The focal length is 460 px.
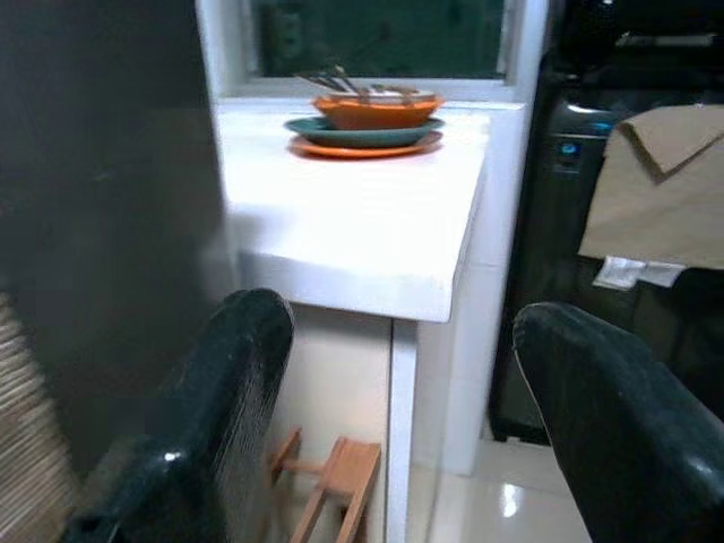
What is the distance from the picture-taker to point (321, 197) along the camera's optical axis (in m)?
0.445

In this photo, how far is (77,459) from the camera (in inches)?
4.79

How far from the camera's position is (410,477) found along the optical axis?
16.26 inches

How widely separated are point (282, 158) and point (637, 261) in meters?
0.693

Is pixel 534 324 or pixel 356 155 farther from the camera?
pixel 356 155

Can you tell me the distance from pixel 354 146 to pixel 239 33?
464mm

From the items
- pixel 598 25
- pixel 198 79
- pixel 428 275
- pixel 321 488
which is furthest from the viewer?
pixel 598 25

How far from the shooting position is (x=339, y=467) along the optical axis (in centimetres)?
35.5

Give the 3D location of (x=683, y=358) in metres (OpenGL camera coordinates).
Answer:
(0.658, -0.167, -0.934)

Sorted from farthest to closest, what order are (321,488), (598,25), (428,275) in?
(598,25) → (321,488) → (428,275)

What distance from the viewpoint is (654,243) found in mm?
852

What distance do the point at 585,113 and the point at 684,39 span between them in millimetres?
217

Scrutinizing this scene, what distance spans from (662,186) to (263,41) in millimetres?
792

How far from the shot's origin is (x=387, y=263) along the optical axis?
0.305 metres

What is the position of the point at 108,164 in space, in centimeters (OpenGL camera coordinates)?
(-6.9, 3.1, -12.7)

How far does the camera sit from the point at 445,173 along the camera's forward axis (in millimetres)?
537

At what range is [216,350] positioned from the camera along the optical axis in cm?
7.1

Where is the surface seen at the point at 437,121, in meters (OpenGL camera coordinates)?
(0.109, 0.220, -0.658)

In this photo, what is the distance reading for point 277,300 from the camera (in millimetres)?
95

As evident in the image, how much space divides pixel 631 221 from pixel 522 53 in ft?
1.205

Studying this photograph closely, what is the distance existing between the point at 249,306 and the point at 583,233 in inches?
36.56

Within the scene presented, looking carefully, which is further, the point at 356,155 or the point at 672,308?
the point at 672,308

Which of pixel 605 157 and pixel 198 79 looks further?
pixel 605 157
